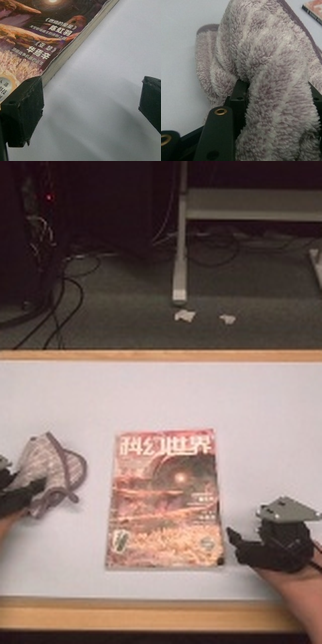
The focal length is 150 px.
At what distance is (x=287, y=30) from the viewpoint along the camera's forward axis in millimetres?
80

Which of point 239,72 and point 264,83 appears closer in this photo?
point 264,83

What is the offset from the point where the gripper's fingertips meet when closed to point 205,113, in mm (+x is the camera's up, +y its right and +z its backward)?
(-22, -52, -17)

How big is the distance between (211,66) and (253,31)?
0.040 metres

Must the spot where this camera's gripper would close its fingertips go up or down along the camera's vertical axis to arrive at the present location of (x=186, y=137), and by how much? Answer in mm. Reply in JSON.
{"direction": "down", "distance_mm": 19}

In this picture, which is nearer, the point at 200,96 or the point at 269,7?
the point at 269,7

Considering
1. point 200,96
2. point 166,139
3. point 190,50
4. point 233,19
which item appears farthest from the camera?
point 190,50

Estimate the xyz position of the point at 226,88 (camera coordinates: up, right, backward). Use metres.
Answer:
(-0.005, -0.010, -0.098)

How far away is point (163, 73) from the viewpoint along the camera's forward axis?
15.1 centimetres

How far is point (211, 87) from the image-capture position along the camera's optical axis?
0.105m

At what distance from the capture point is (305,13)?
8.04 inches

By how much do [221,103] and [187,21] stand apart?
14.5 centimetres

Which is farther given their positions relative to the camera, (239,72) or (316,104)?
(239,72)

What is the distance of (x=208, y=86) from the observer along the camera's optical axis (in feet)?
0.347

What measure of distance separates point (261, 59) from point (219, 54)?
0.121 ft

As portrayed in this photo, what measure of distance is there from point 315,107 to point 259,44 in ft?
0.140

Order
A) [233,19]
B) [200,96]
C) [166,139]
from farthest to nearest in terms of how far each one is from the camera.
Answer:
[200,96]
[233,19]
[166,139]

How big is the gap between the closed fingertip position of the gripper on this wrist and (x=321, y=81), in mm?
38

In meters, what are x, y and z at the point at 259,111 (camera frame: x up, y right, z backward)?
(-0.014, 0.009, -0.066)

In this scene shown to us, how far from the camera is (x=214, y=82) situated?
10.0 cm

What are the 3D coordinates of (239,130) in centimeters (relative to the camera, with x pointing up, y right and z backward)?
(-2.6, -0.1, -7.5)

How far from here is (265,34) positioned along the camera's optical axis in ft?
0.254

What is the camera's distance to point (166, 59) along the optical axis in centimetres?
16.1

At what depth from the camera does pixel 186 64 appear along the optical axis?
157 millimetres

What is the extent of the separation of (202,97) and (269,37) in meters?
0.087

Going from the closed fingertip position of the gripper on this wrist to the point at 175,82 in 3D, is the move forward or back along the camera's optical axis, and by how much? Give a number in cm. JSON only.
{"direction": "forward", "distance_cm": 3.5}
